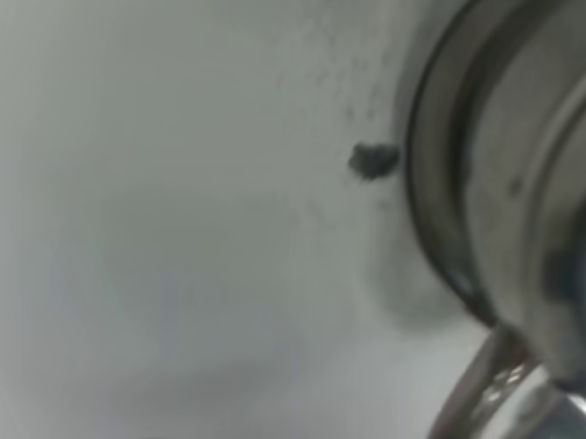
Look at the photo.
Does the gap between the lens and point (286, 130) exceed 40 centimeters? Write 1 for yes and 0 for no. 0
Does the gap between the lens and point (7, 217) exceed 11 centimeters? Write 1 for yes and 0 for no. 1
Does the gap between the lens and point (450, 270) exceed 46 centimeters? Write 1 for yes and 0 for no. 0
